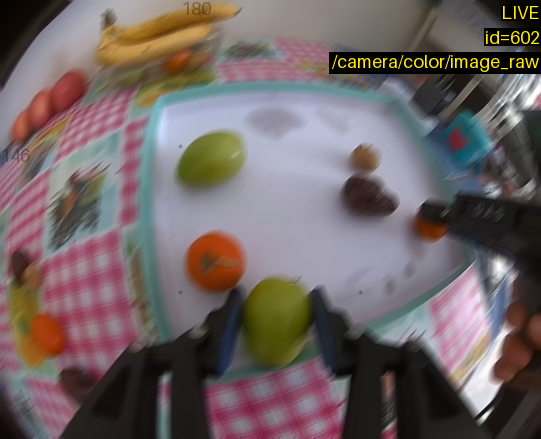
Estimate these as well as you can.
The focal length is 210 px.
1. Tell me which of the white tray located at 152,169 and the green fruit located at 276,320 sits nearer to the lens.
The green fruit.
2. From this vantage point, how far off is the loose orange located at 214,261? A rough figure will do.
11 centimetres.
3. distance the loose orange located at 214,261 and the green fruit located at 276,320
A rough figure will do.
4 centimetres.
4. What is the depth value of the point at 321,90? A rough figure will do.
18 centimetres.
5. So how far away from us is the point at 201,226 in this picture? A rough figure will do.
14 centimetres.
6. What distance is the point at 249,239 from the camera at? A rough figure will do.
14 centimetres.
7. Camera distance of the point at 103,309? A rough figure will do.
11 centimetres.
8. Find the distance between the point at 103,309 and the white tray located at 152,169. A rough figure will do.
12 centimetres.
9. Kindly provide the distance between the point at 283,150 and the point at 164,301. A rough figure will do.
15 centimetres.
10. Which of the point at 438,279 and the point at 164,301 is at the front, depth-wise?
The point at 164,301.
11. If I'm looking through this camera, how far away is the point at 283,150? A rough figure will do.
17 centimetres.
